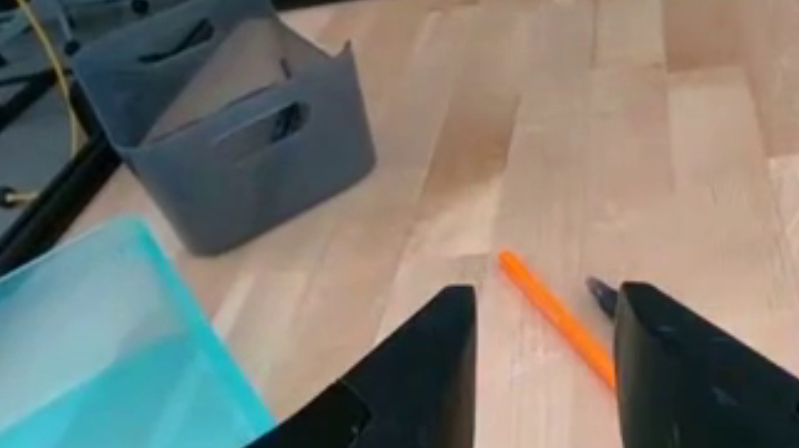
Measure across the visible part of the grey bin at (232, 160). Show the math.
Real size ≈ 13.0 cm
Edge pixels: (126, 163), (349, 51)
Apparent size = √((349 − 126)² + (163 − 51)²) = 250 px
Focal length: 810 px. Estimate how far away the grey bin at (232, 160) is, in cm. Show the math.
Distance from the camera = focal length × real size ÷ apparent size = 810 × 13.0 ÷ 250 = 42.1 cm
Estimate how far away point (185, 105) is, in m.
0.59
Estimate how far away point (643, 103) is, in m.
0.49
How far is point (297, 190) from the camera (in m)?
0.46
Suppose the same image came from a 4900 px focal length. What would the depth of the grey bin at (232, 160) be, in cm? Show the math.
Distance from the camera = focal length × real size ÷ apparent size = 4900 × 13.0 ÷ 250 = 254.8 cm
